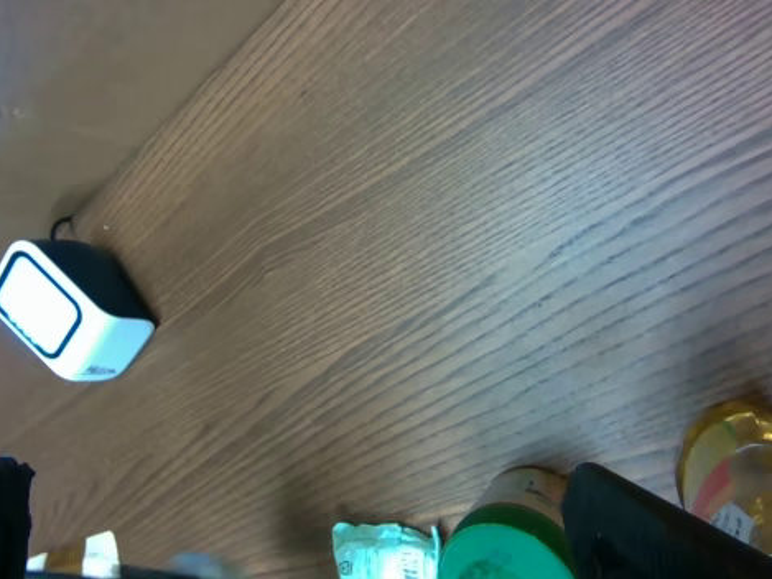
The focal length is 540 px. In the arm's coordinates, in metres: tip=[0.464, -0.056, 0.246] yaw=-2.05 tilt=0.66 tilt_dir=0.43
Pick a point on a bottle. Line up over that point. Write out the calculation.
Bottle: at (754, 487)
Where the gripper would land: (540, 341)
Gap right in the picture ≈ 0.088 m
Gap up in the picture ≈ -0.041 m
Picture right, in the arm's axes = (cos(yaw), sin(yaw)) = (cos(-2.05), sin(-2.05)) = (-0.461, -0.887)
Picture up, in the arm's axes = (-sin(yaw), cos(yaw)) = (0.887, -0.461)
Move = gap right · picture right + gap up · picture up = 0.088 · (-0.461, -0.887) + (-0.041) · (0.887, -0.461) = (-0.077, -0.059) m
New position = tip + move = (0.464, -0.056) + (-0.077, -0.059) = (0.387, -0.115) m
Length of the move = √((-0.077)² + (-0.059)²) = 0.097 m
Lined up already (within 0.02 m)? 0.097 ≥ 0.02, so no
